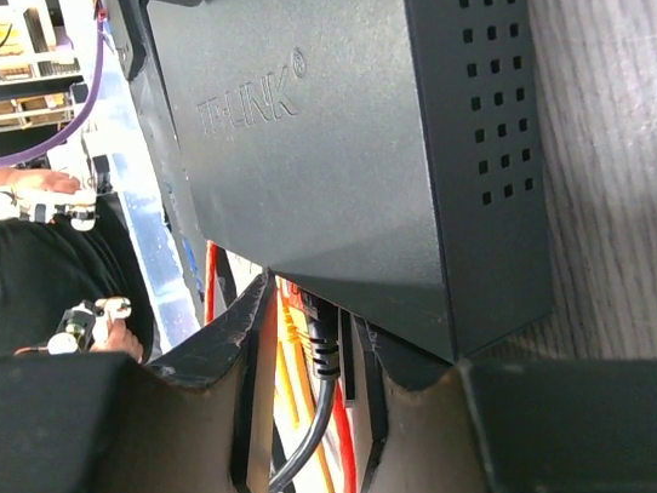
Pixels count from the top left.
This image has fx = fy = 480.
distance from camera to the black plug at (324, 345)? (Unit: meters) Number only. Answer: 0.143
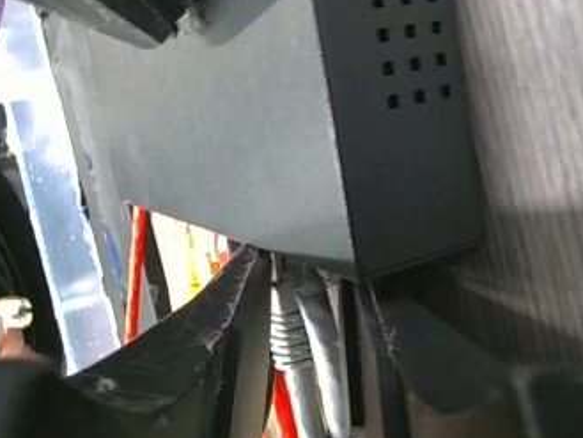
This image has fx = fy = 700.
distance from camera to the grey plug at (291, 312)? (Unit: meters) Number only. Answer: 0.150
